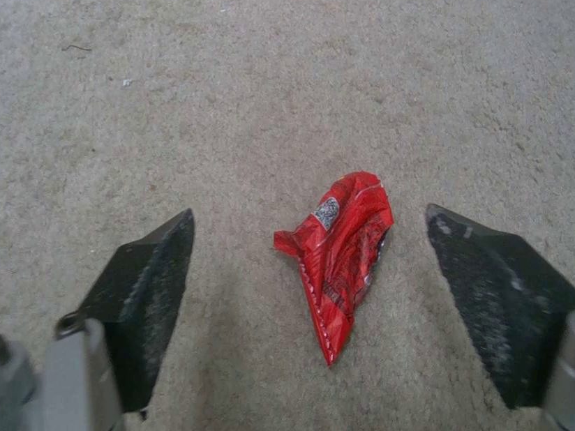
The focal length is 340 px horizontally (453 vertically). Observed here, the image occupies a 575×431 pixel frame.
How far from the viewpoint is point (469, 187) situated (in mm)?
195

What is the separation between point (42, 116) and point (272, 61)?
149mm

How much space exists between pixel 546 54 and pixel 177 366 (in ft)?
0.949

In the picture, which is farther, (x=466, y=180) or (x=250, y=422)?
(x=466, y=180)

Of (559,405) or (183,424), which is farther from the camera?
(183,424)

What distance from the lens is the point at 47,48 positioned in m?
0.235

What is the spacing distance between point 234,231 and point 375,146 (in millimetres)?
94

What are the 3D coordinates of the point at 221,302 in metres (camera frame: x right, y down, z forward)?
(-0.031, 0.031, 0.160)

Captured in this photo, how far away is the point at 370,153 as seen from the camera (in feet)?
0.672

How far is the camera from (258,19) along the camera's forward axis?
25.8 centimetres

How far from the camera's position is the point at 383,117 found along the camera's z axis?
21.8 cm

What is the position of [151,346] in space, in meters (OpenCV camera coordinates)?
(-0.038, 0.028, 0.093)

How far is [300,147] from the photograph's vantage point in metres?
0.206

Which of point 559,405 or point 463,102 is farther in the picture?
point 463,102

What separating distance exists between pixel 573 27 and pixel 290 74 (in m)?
0.221

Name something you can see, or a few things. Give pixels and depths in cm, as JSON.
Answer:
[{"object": "crumpled red wrapper", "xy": [339, 250], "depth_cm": 15.9}]

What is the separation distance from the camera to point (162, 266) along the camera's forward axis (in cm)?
10.4

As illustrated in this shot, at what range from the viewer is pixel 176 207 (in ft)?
0.599
